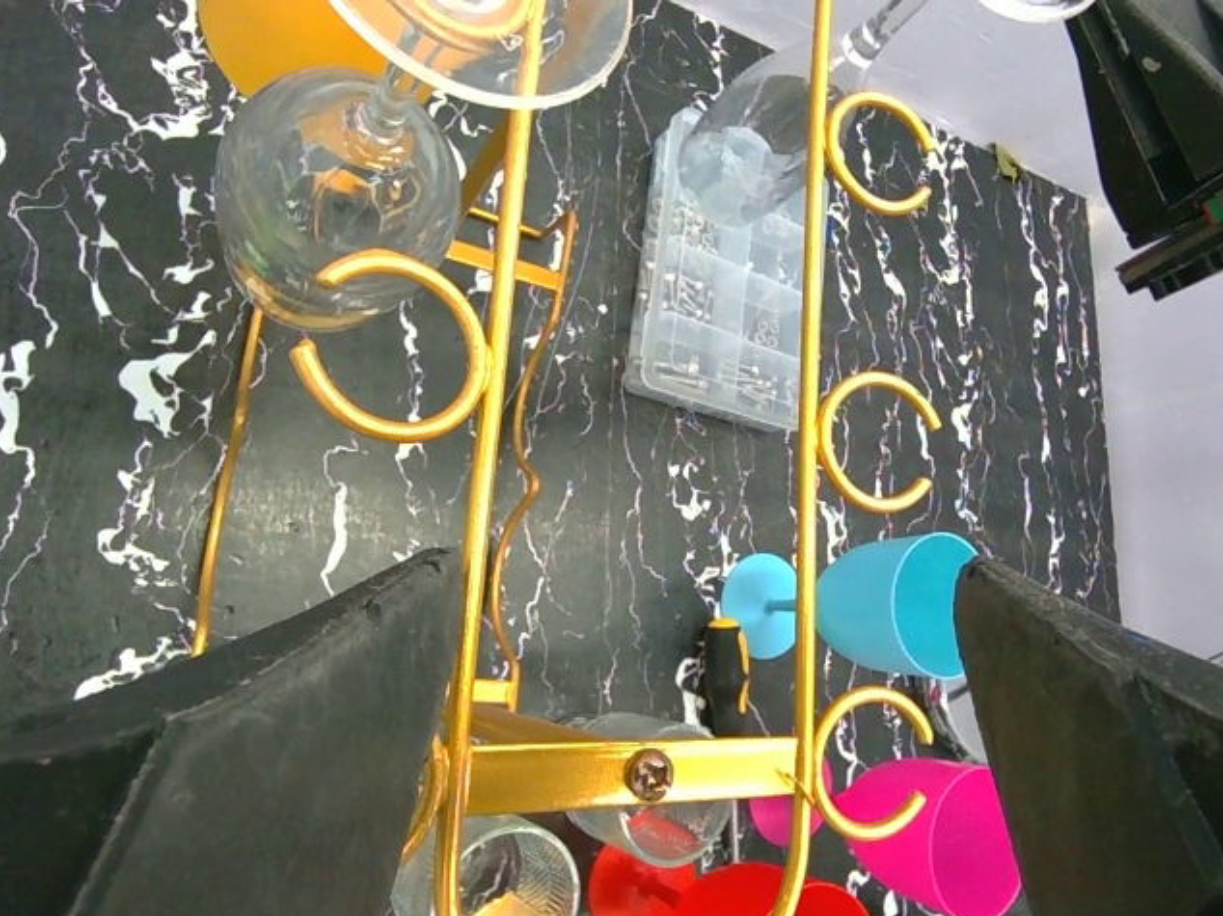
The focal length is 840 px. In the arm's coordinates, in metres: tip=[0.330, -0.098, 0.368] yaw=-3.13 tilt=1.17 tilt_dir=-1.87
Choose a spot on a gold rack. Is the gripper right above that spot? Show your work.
Gold rack: pixel (537, 770)
Spot straight below the gripper: (315, 608)
Error right in the image ~ -0.019 m (as if seen from straight overhead; perspective puts the point's pixel right of the landing spot)
Error up in the image ~ -0.036 m
Image right, in the arm's axes = (cos(yaw), sin(yaw)) = (cos(-3.13), sin(-3.13)) = (-1.000, -0.012)
Image up, in the arm's axes = (-sin(yaw), cos(yaw)) = (0.012, -1.000)
Move = error right * image right + error up * image up = -0.019 * (-1.000, -0.012) + (-0.036) * (0.012, -1.000) = (0.019, 0.036) m
Goal = tip + move = (0.330, -0.098) + (0.019, 0.036) = (0.349, -0.062) m
Distance to move = sqrt(0.019**2 + 0.036**2) = 0.041 m
Lined up (within 0.02 m)? 0.041 >= 0.02, so no
